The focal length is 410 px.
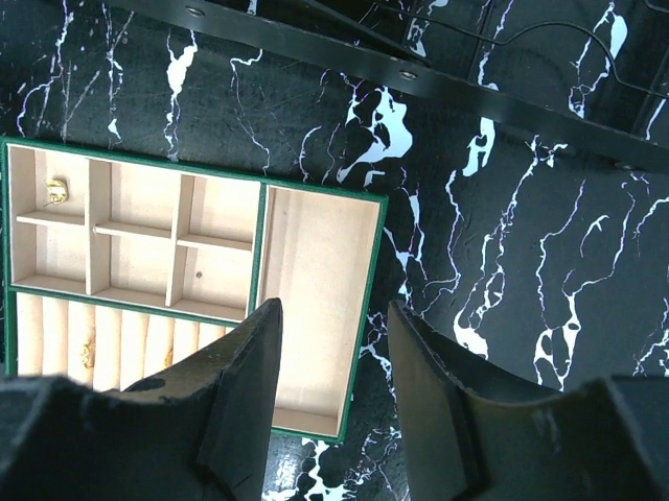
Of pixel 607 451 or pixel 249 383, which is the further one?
pixel 249 383

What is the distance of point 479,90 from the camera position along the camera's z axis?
0.164 m

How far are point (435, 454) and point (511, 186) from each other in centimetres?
19.8

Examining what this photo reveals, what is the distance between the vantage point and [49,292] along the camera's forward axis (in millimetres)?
241

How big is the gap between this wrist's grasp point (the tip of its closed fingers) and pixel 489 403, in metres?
0.101

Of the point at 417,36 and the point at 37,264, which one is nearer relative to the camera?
the point at 417,36

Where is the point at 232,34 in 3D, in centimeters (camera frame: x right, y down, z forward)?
(-5.1, -10.5, 19.4)

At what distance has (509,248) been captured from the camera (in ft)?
0.812

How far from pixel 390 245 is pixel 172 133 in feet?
0.478

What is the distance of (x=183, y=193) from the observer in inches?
9.30

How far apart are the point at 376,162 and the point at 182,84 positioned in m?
0.121

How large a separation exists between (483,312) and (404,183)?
0.096 m

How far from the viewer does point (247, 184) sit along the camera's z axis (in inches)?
9.47

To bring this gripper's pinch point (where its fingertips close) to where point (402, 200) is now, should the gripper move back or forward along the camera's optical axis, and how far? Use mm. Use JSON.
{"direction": "forward", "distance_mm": 95}

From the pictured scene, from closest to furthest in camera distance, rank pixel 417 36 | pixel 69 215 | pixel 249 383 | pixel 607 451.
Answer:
pixel 607 451, pixel 249 383, pixel 417 36, pixel 69 215

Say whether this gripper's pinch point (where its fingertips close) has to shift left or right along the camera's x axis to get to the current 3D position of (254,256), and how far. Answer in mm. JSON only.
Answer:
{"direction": "left", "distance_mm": 46}

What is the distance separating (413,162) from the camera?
0.239 metres

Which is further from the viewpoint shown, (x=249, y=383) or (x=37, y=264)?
(x=37, y=264)

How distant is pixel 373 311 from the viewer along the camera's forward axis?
0.259 m

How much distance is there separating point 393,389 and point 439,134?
164 mm

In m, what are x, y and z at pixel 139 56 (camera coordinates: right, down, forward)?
(-0.114, -0.114, 0.232)

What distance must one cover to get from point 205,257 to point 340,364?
10.9cm

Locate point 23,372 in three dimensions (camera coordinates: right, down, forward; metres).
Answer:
(-0.199, 0.074, 0.255)

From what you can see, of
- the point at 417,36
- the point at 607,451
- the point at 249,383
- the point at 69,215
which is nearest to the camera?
the point at 607,451

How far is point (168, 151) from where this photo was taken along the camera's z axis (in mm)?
243

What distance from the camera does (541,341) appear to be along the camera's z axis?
259 mm

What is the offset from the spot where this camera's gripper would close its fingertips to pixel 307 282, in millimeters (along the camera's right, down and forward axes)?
(-17, -3, 103)
